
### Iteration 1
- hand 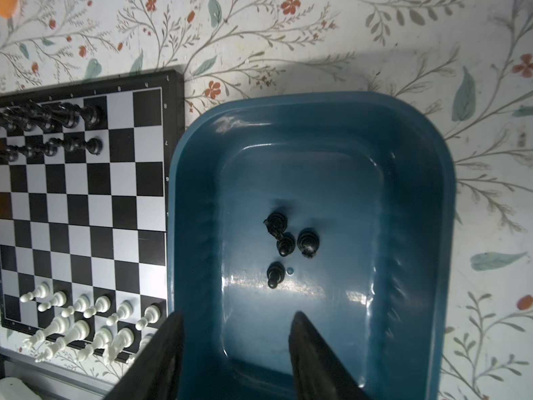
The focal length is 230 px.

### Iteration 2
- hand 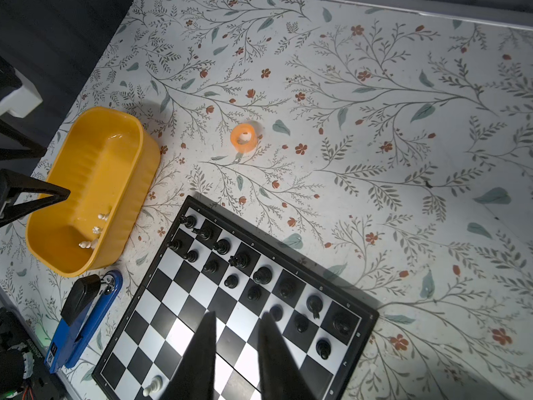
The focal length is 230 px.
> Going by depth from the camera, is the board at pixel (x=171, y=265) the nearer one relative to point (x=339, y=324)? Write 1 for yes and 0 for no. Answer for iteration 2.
0

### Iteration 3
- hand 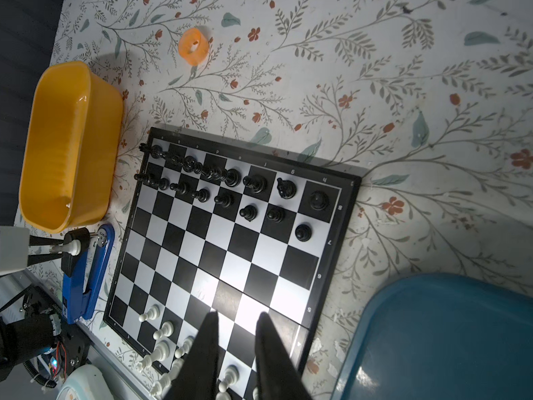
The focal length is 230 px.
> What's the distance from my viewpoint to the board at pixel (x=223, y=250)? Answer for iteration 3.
approximately 258 mm
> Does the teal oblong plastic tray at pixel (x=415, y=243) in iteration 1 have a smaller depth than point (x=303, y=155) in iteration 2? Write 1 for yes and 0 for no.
1
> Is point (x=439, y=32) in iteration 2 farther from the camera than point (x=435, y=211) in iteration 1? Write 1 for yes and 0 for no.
1
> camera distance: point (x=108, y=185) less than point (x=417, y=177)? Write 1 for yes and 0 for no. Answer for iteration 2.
0
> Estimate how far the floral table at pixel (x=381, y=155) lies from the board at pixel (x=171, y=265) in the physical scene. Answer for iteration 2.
approximately 320 mm
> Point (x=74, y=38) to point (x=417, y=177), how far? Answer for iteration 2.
approximately 706 mm
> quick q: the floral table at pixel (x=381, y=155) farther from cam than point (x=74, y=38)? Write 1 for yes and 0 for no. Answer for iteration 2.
0
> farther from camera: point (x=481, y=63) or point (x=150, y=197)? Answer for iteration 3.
point (x=150, y=197)
